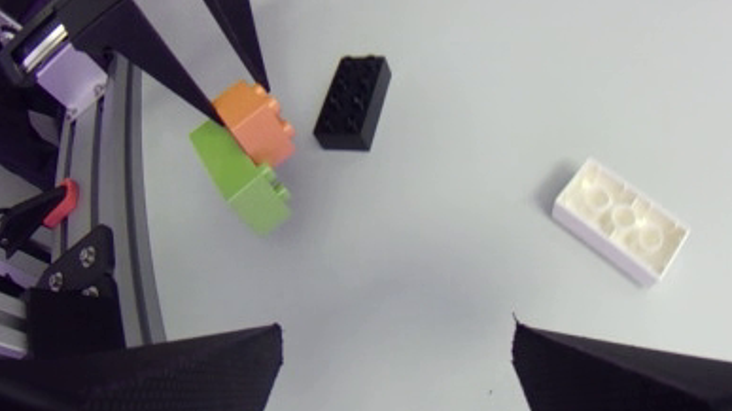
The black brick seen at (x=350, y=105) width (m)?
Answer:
The black brick seen at (x=350, y=105) is approximately 0.036 m in width.
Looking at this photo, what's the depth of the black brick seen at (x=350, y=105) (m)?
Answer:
From where the picture was taken, the black brick seen at (x=350, y=105) is about 0.250 m away.
